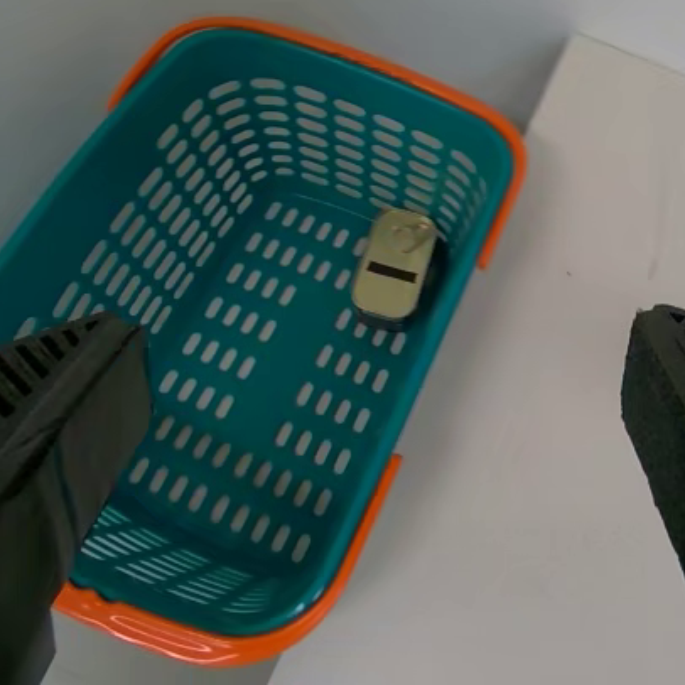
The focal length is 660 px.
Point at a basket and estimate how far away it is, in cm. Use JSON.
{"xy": [137, 161], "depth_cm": 44.0}
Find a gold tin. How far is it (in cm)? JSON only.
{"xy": [395, 267], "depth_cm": 56.2}
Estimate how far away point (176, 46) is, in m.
0.435
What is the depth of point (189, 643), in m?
0.295
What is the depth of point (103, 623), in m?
0.298
